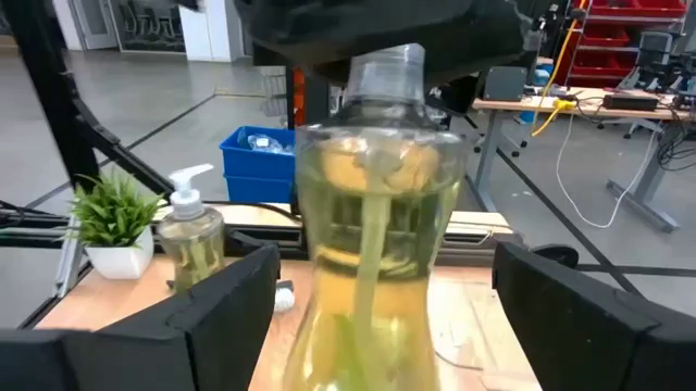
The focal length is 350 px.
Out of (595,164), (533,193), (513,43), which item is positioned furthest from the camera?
(595,164)

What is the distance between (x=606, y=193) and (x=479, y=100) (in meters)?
1.627

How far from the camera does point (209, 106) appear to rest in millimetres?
4113

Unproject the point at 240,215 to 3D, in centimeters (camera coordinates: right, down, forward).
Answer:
(-22.1, 3.8, 71.2)

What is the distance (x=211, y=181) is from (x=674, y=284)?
2966 mm

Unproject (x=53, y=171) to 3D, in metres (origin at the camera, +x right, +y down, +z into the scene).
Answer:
(-2.180, -0.191, 2.545)

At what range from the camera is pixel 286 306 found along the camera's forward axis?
493 millimetres

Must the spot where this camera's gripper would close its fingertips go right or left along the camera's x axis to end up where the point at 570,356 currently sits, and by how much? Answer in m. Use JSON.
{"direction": "right", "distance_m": 0.036}

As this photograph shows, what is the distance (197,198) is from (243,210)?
1.335 feet

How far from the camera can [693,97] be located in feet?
6.877

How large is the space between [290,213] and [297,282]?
0.150m

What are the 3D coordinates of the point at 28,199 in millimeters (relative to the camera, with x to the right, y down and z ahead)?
(-2045, 16, 2201)

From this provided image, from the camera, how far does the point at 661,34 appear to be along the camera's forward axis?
382.5 centimetres

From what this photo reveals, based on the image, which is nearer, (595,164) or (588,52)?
(595,164)

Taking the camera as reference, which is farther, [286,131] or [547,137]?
[547,137]

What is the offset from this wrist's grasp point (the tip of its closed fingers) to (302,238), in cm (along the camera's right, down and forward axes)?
(-9.3, 5.5, 51.0)

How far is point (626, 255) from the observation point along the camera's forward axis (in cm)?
209.8

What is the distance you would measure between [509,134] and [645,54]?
1.932 metres

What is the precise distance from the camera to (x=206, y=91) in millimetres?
4700

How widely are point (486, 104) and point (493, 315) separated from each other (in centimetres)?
175.0

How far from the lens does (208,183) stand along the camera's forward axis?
2603mm

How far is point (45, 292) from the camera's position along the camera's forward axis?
1.728 feet

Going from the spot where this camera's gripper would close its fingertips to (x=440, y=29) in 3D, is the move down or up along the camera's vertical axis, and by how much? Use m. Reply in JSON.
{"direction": "up", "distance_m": 0.070}

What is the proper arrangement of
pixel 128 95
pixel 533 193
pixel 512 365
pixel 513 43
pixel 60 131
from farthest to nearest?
pixel 128 95 → pixel 533 193 → pixel 60 131 → pixel 512 365 → pixel 513 43

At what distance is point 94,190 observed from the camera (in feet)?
1.692

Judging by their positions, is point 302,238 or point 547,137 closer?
point 302,238

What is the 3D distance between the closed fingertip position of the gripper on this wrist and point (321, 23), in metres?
0.083
